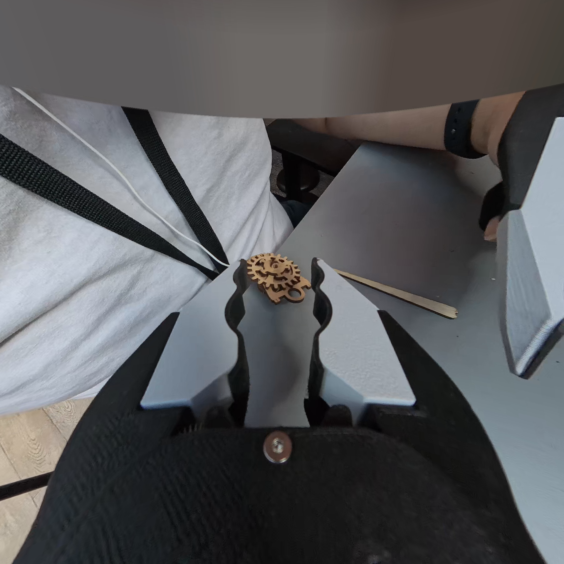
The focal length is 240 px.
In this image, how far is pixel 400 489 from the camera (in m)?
0.044

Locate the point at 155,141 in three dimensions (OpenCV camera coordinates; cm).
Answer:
(-8.1, -9.0, 15.1)

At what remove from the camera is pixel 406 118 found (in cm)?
22.4

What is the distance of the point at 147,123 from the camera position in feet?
0.480

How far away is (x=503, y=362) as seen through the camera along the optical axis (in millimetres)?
152

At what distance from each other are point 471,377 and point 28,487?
0.908 metres

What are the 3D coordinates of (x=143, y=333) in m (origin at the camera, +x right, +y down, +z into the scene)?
(-0.106, 0.039, 0.181)

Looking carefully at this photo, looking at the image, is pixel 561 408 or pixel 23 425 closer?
pixel 561 408

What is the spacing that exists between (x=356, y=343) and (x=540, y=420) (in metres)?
0.147

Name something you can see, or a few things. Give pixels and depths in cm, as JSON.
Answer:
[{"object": "gear assembly", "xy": [274, 276], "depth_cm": 19.2}]

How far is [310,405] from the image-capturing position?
158 mm

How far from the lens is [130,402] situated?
2.46 inches

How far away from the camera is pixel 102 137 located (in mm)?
136

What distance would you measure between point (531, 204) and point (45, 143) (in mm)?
221

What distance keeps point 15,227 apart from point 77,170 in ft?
0.136

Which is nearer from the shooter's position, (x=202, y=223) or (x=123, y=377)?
(x=123, y=377)

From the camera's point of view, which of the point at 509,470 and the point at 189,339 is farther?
the point at 509,470

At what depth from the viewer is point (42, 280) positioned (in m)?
0.125
